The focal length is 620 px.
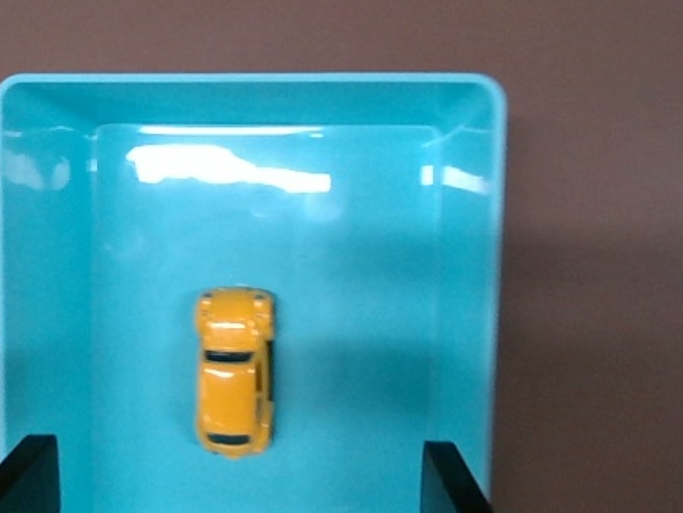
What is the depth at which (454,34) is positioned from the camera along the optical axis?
379 millimetres

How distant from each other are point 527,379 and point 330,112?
0.673 feet

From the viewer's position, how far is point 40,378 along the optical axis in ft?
1.077

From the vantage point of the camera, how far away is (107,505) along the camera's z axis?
39.7 cm

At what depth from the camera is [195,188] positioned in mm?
384

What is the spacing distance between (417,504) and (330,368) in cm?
10.3

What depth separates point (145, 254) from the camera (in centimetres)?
38.6

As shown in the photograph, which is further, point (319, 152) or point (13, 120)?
point (319, 152)

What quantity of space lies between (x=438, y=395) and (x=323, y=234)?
0.122 m

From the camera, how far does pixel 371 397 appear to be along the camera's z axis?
397 mm

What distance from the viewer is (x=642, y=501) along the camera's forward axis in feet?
1.325

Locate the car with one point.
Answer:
(234, 392)

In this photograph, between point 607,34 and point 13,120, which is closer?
point 13,120

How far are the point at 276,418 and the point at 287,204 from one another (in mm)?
137

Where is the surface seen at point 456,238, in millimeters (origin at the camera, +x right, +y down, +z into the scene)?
(64, -11, 359)

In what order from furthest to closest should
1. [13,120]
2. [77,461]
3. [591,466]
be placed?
[591,466] > [77,461] > [13,120]

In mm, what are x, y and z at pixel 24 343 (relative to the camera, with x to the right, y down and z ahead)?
(-168, 46, 313)

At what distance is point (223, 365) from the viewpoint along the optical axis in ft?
1.174
